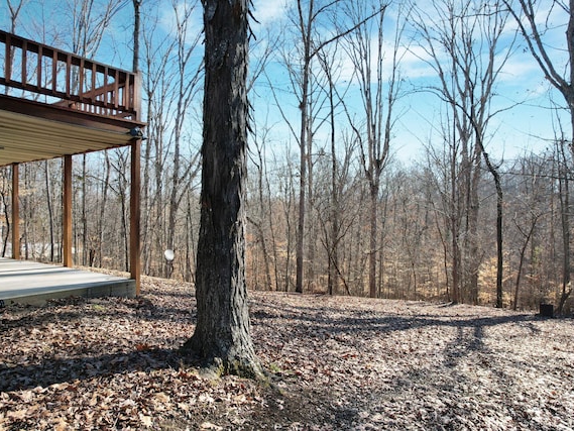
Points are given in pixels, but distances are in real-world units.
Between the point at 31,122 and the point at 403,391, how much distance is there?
576 centimetres

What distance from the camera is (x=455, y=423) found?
2890mm

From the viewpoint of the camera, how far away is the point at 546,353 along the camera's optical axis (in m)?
5.02

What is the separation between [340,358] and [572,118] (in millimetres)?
8373

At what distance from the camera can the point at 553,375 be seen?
4.18m

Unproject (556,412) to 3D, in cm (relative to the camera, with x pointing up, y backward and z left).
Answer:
(-186, -328, -255)

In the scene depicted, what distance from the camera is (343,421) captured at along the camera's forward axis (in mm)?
2767

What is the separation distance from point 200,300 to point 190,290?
15.6 ft

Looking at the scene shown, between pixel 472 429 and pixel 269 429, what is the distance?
1.67 m

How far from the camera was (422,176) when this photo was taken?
1862 cm

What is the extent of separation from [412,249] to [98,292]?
53.3ft

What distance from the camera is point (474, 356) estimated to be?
467cm

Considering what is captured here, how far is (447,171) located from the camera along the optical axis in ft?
45.0

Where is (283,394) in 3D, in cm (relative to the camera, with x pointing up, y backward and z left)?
(-154, -305, 2)

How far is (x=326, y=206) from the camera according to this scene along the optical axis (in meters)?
14.1

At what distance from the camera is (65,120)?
16.4 feet

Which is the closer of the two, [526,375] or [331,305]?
[526,375]

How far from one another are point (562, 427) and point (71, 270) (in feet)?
26.8

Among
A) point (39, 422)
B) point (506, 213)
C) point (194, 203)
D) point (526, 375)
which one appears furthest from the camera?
point (194, 203)

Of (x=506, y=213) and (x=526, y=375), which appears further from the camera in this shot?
(x=506, y=213)

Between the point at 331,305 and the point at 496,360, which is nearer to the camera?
the point at 496,360

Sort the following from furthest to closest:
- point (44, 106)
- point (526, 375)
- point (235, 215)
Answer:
point (44, 106) > point (526, 375) > point (235, 215)

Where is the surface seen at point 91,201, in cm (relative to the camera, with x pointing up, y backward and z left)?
(89, -2252, 1232)
